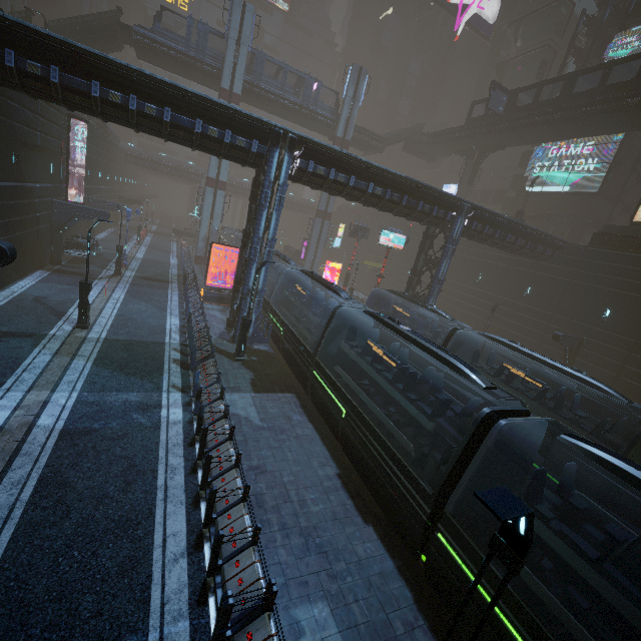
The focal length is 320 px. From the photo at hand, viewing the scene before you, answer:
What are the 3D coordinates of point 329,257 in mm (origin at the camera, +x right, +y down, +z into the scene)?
(1795, -13196, 67562)

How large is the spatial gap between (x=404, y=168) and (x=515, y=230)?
5823cm

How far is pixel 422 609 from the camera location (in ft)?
25.1

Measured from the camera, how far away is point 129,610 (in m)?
6.26

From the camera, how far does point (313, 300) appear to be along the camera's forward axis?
17.4 m

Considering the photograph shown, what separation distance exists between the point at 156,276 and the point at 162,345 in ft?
49.3

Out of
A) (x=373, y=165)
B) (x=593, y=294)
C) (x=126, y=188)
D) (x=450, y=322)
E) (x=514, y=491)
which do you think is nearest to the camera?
(x=514, y=491)

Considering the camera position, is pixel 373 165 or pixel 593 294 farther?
pixel 593 294

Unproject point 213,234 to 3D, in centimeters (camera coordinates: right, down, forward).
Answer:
(-1287, -1033, 3866)

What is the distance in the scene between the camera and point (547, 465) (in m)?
12.0

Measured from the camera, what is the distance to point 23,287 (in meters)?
19.6

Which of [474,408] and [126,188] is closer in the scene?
[474,408]

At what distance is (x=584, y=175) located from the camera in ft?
121

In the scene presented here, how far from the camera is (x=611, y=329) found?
2497 cm

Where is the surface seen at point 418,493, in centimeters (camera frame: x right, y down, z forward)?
(265, 468, 869)

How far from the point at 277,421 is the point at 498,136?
4235 centimetres

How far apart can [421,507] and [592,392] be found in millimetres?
25560

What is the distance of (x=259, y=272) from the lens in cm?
1886

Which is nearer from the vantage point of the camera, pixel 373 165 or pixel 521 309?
pixel 373 165

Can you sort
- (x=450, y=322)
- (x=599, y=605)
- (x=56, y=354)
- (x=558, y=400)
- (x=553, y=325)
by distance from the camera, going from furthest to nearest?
1. (x=450, y=322)
2. (x=553, y=325)
3. (x=56, y=354)
4. (x=558, y=400)
5. (x=599, y=605)

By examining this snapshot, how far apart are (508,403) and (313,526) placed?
12.0m

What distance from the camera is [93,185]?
37594 mm

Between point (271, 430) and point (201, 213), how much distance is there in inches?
1274
